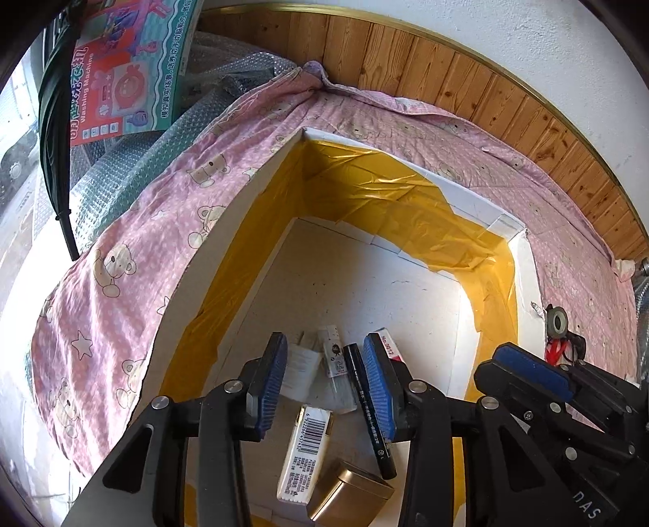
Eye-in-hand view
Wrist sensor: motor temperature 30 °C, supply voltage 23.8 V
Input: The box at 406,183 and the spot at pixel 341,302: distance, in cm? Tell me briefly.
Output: Roughly 12.7cm in a straight line.
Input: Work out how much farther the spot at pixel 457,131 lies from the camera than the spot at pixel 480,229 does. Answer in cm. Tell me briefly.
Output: 24.8cm, approximately.
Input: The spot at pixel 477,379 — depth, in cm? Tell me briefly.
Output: Looks like 10.3cm.
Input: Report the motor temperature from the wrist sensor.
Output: 30 °C
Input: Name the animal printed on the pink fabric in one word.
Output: Bear
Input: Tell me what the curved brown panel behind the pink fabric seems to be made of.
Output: Wooden slats
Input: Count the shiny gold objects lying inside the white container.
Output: There is one shiny gold object in the container.
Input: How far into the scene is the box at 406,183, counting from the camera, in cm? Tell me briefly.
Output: About 19.1cm.
